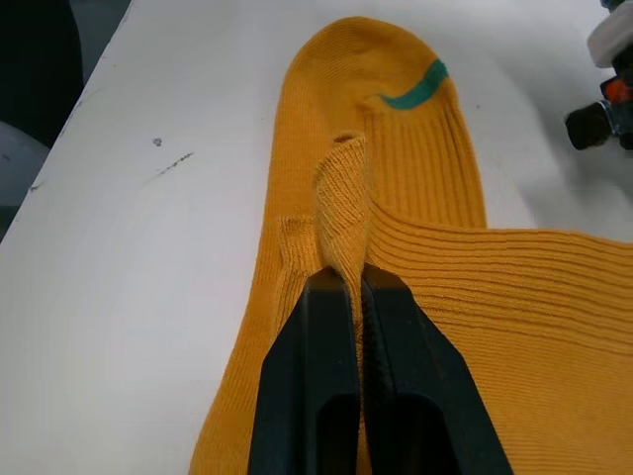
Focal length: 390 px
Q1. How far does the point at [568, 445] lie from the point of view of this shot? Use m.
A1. 0.09

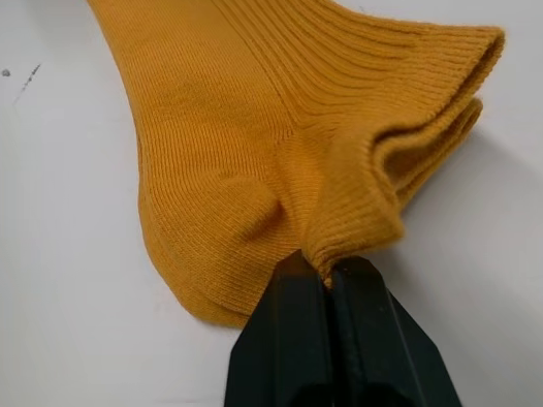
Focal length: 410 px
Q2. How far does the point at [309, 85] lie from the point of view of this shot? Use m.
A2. 0.12

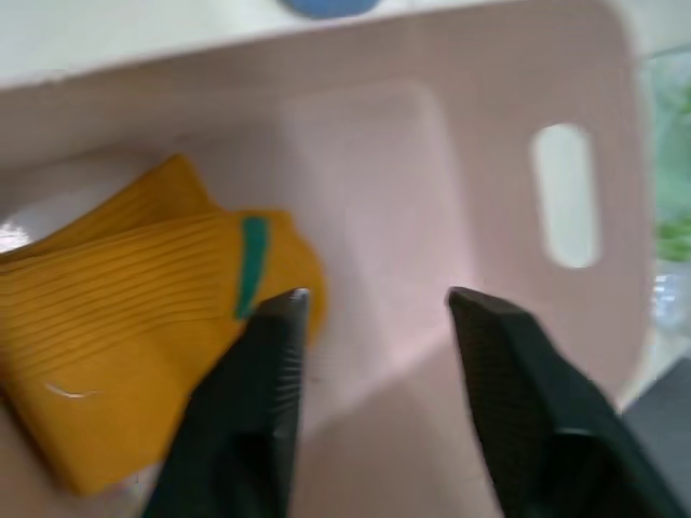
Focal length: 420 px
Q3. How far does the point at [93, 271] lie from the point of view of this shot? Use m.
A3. 0.13

